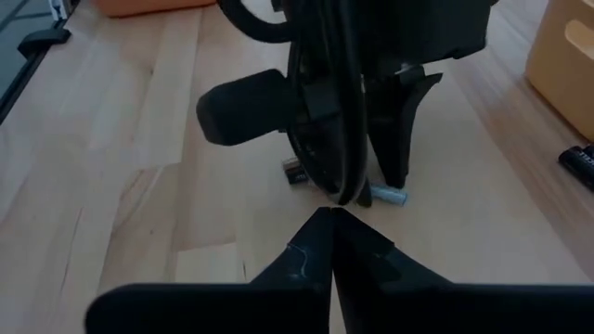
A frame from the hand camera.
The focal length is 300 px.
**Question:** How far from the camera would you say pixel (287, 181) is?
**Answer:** roughly 23.0 centimeters

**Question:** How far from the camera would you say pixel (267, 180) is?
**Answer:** roughly 23.3 centimeters

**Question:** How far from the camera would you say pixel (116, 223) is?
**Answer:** roughly 22.3 centimeters

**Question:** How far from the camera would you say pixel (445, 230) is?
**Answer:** roughly 19.6 centimeters

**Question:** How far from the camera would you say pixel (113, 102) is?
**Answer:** roughly 30.8 centimeters

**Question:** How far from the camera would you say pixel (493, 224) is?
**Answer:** roughly 19.5 centimeters

